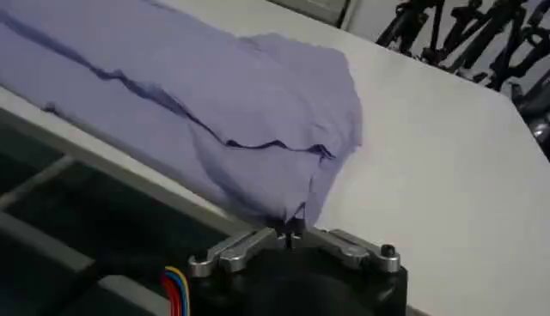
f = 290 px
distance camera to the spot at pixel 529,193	384mm
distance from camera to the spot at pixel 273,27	577mm
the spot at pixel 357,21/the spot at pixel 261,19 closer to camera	the spot at pixel 261,19
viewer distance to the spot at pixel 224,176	259mm
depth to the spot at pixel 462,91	589mm
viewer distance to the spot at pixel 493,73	1157mm
